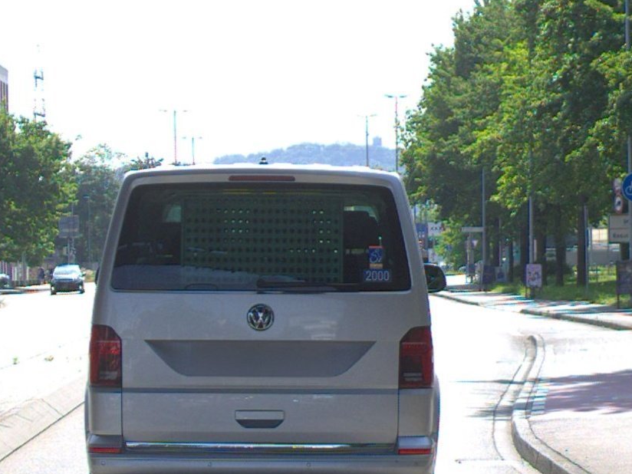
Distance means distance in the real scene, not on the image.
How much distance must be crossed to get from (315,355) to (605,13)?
60.9 m

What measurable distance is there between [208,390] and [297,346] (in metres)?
0.48

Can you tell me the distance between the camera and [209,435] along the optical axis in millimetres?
12746

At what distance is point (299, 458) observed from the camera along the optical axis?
1274 cm

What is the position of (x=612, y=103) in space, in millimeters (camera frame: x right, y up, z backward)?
(8295, 3692, -73551)

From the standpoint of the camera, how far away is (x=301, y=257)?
12.9m

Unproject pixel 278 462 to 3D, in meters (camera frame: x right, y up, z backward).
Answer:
(-0.18, -1.08, -12.67)

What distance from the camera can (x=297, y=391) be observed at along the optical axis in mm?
12742

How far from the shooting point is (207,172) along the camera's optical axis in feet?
43.2

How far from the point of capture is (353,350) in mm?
12793

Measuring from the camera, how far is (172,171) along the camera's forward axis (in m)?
12.9

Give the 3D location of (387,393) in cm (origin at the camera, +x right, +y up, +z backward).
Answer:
(35, -75, -1277)

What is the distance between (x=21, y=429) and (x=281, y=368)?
26.0 ft

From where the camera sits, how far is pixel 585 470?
17.1m

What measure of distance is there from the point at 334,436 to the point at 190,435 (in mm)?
697

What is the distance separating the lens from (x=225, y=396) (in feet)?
41.9

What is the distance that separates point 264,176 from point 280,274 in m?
0.48

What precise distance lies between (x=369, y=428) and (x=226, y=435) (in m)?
0.69
